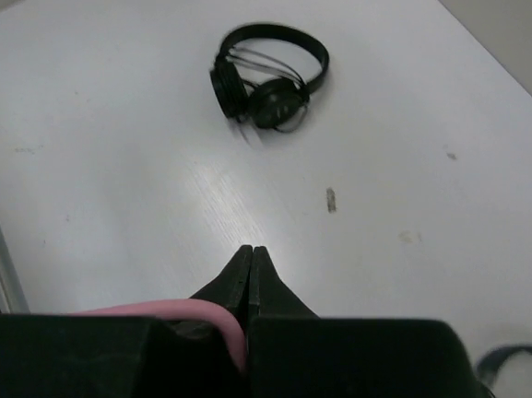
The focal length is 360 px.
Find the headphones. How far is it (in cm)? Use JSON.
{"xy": [276, 99], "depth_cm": 42.8}
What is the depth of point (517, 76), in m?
0.484
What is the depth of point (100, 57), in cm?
53.9
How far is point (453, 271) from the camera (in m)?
0.418
